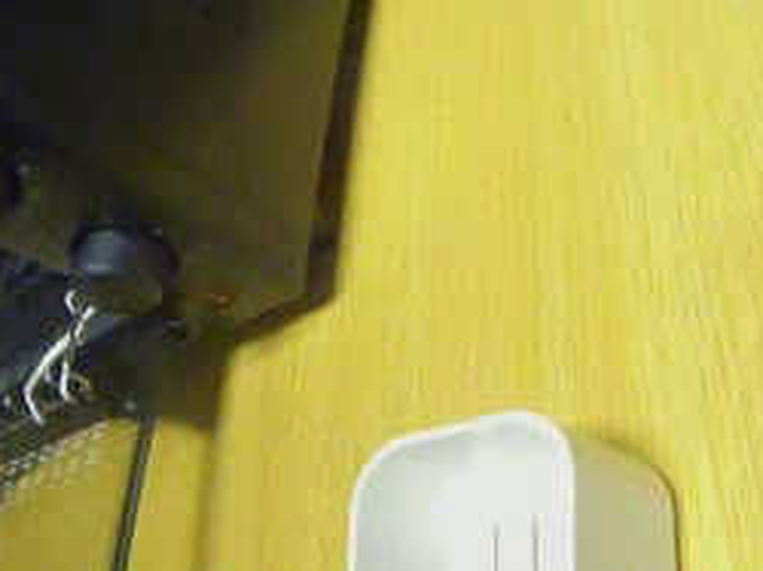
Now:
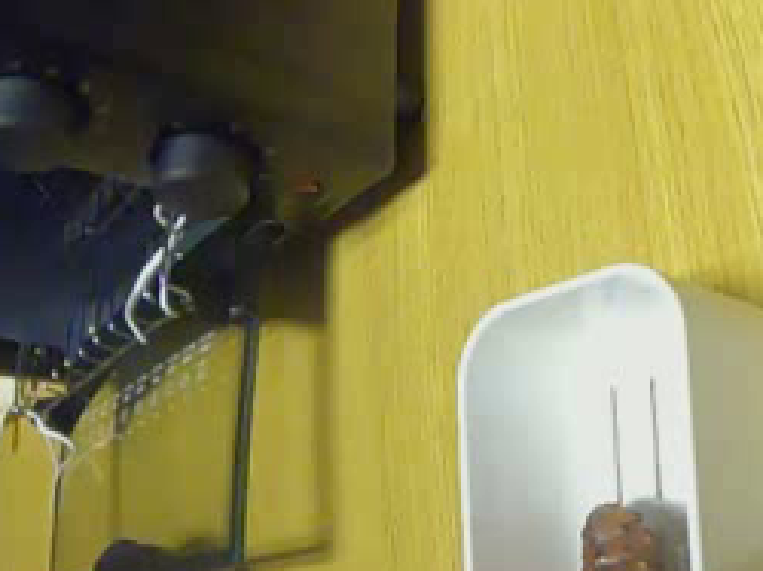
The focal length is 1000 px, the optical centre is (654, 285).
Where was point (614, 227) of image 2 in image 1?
[510, 374]
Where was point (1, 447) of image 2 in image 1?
out of view
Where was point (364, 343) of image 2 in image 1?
[256, 455]
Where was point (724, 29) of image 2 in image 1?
[633, 193]
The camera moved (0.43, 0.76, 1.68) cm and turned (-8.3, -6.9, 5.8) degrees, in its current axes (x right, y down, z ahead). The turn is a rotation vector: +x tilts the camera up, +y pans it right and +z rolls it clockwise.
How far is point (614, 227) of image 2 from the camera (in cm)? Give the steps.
In image 1: (510, 374)
Lens distortion: too large to triangulate
Estimated depth ≈ 29.2 cm
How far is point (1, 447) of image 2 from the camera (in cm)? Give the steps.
In image 1: out of view, so can't triangulate
Estimated depth ≈ 72.2 cm
